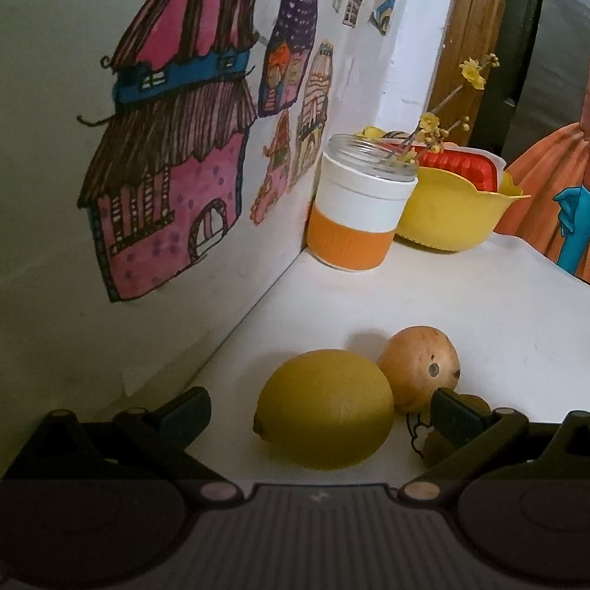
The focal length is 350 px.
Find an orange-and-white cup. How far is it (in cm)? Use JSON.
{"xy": [362, 207], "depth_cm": 27.1}
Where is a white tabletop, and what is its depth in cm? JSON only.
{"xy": [528, 319], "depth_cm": 31.9}
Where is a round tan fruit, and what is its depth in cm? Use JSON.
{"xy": [420, 366], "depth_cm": 17.8}
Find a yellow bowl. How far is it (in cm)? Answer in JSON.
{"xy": [453, 211], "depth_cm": 32.2}
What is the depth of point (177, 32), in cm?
6.9
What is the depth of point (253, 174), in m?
0.148
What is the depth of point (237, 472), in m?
0.148
